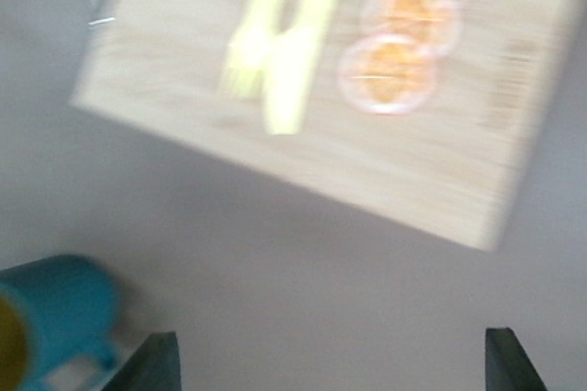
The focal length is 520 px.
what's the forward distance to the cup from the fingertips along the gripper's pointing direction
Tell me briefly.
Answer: Close to 18.5 centimeters.
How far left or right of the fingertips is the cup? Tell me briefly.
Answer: From here, 23.4 centimeters left.
